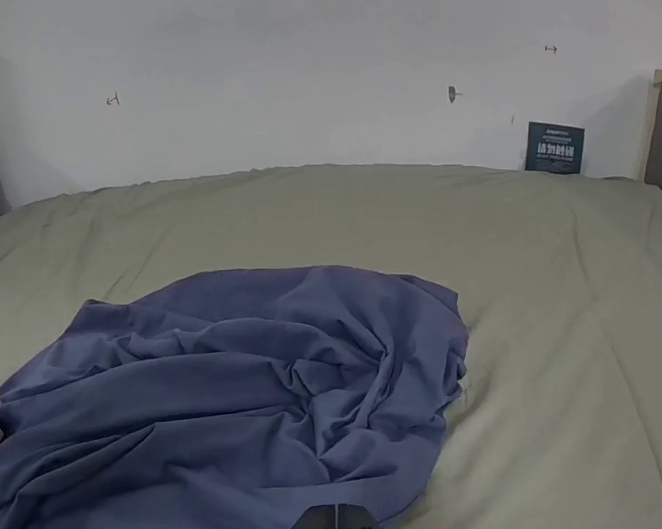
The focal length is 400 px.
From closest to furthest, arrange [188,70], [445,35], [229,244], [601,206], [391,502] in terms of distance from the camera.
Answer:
[391,502] < [229,244] < [601,206] < [445,35] < [188,70]

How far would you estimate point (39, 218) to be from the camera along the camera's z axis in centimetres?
94.3

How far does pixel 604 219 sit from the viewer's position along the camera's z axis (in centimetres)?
63.8

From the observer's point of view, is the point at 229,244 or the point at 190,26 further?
the point at 190,26

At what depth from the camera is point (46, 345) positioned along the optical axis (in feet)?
1.376

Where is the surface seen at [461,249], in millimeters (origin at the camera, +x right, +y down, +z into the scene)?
(182, -25, 549)

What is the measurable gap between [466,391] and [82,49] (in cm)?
138.3

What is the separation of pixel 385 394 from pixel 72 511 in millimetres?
256

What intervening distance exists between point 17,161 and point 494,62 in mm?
1607

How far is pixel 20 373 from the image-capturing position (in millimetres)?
355

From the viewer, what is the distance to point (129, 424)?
0.837 feet

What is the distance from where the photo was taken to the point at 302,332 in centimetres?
34.5

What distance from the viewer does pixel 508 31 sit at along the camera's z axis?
910 millimetres

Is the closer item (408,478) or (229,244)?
(408,478)

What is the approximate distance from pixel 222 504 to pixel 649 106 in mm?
1342

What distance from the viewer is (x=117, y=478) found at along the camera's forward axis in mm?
227

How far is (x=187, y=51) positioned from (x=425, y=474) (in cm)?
117.9

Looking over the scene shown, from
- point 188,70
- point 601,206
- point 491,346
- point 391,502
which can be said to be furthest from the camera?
point 188,70

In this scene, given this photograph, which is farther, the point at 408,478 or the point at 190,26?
the point at 190,26

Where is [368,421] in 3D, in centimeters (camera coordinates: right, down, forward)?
(2.7, 11.4, 27.8)

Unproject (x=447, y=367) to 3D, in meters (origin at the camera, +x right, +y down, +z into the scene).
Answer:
(0.094, 0.081, 0.307)

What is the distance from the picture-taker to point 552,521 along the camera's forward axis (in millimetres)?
209

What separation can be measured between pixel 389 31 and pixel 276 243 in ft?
2.357
